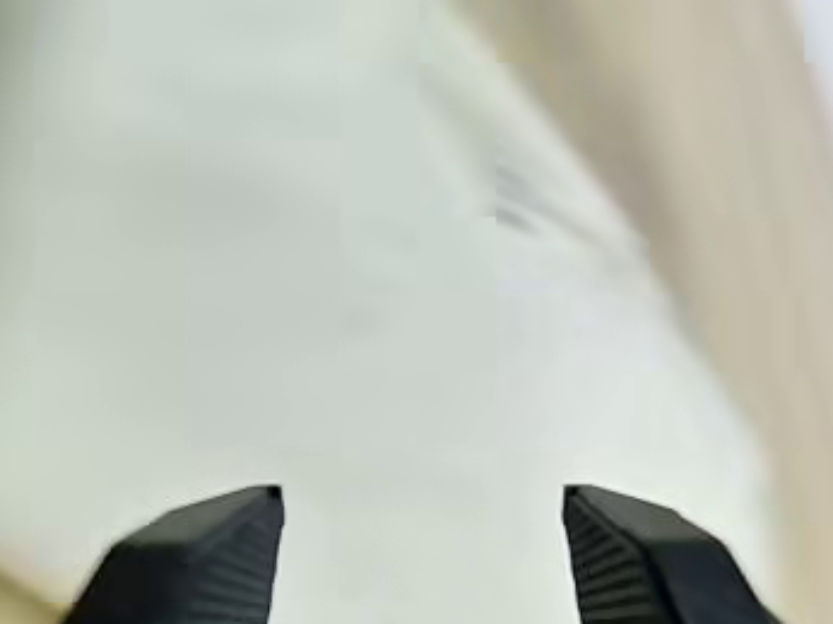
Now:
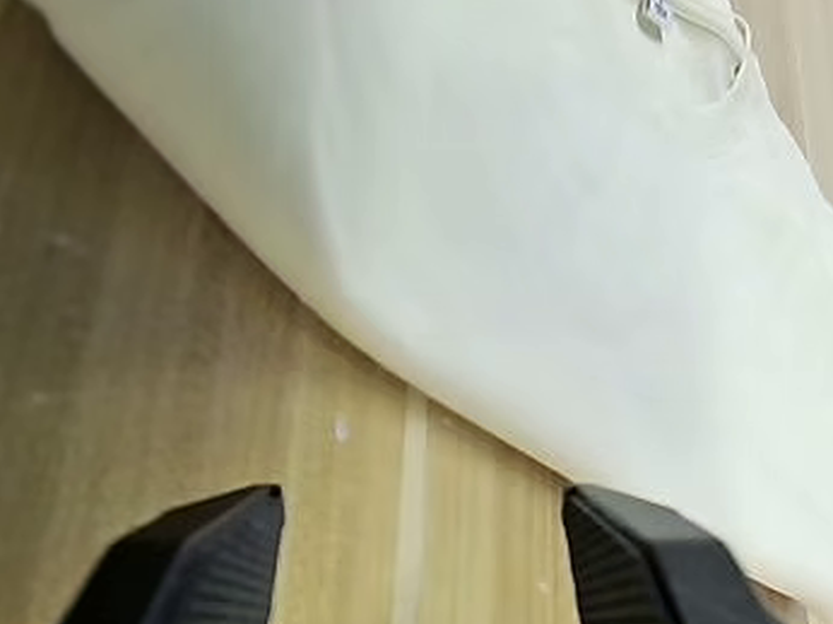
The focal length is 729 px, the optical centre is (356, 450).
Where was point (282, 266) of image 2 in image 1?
moved
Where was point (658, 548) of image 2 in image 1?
on the gripper
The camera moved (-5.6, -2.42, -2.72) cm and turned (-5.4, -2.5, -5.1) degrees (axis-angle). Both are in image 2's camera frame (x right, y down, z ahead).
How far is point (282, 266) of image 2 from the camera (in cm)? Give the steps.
Same point in image 1: it moved, so can't triangulate
Depth ≈ 12.8 cm
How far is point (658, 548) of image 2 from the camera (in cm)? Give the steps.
Same point in image 1: it moves with the camera, so can't triangulate
Depth ≈ 7.2 cm
